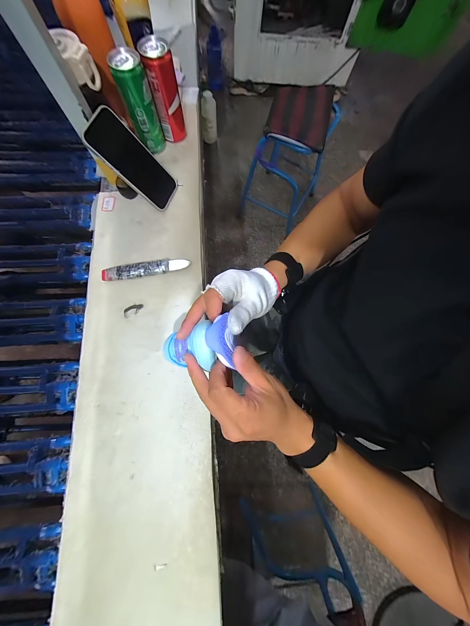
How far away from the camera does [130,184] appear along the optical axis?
0.40 meters

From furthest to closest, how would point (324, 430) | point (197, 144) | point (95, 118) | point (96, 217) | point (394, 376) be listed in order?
point (197, 144) > point (96, 217) > point (95, 118) > point (324, 430) > point (394, 376)

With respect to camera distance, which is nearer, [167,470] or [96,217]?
[167,470]

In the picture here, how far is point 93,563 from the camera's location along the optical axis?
0.32m

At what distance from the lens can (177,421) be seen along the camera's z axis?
1.191 ft

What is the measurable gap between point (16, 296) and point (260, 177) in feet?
4.46

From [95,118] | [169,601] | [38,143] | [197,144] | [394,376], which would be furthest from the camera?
[38,143]

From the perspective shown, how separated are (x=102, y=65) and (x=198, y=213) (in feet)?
0.95

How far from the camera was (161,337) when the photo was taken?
39.2 cm

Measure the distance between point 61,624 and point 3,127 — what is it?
1056 millimetres

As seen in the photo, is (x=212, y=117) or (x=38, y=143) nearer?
(x=38, y=143)

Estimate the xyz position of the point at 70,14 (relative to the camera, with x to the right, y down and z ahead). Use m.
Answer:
(-0.260, -0.471, 0.334)

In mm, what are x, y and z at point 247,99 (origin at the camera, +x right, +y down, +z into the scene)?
(89, -1496, 1482)

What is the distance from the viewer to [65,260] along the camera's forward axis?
19.31 inches

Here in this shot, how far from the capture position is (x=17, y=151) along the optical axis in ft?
1.82

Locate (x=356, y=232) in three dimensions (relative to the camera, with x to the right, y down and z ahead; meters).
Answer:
(0.219, -0.145, 0.381)

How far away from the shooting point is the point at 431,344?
18.9cm

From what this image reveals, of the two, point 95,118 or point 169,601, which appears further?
point 95,118

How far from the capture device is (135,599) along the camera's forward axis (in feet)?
1.00

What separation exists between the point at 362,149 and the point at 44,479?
6.944 feet

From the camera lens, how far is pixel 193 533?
0.32m

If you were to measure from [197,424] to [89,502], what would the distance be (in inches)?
7.61

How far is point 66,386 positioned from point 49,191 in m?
0.49
